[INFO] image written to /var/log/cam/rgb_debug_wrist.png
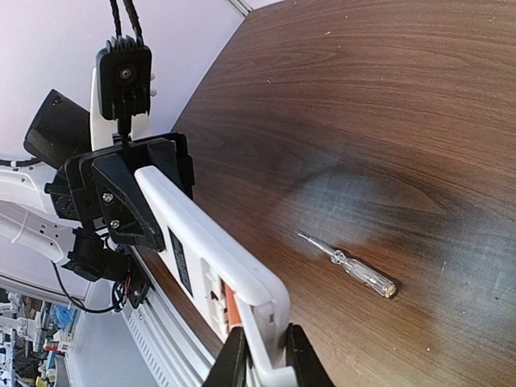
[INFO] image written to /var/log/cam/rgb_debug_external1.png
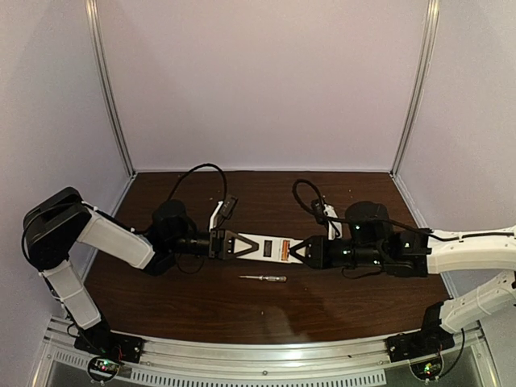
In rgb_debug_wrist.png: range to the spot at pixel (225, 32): 72.4 cm.
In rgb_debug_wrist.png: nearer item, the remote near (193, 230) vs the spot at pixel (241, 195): The remote near (193, 230).
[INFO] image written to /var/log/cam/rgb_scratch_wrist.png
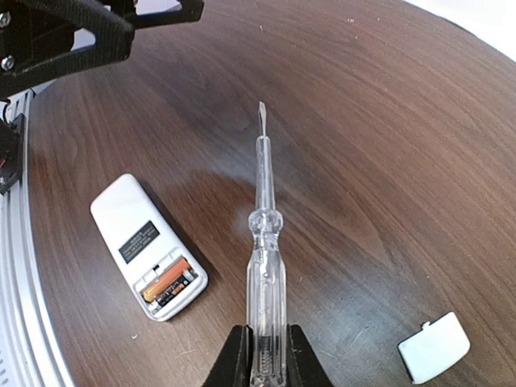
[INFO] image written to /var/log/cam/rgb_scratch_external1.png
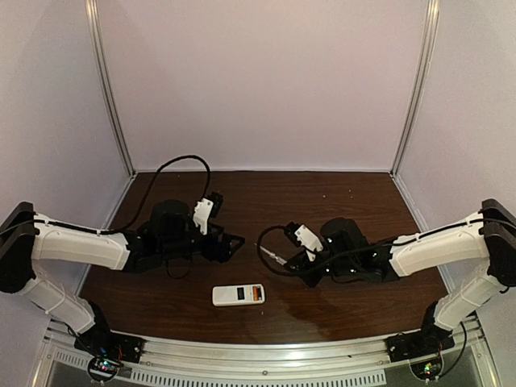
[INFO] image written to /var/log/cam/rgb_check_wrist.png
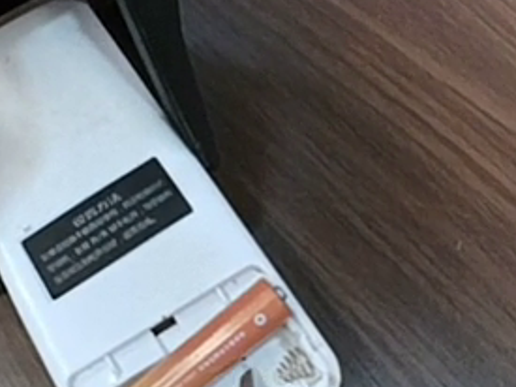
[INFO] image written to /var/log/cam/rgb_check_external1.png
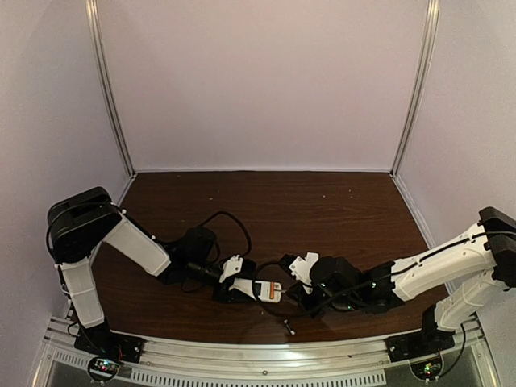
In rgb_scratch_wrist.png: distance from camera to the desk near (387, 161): 22.0 cm.
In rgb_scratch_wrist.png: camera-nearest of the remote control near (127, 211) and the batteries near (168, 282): The batteries.
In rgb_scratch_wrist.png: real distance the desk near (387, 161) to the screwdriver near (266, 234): 16.2 cm.
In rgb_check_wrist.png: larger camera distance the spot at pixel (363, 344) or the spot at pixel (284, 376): The spot at pixel (363, 344).
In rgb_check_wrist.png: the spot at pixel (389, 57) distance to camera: 20.4 cm.
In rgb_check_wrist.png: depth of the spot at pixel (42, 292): 13.2 cm.
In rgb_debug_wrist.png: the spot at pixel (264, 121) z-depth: 42.5 cm.
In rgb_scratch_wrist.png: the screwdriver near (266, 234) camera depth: 10.6 cm.
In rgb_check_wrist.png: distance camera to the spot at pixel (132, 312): 13.1 cm.
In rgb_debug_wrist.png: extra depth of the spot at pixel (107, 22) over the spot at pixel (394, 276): 29.1 cm.
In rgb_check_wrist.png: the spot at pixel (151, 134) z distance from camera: 14.7 cm.
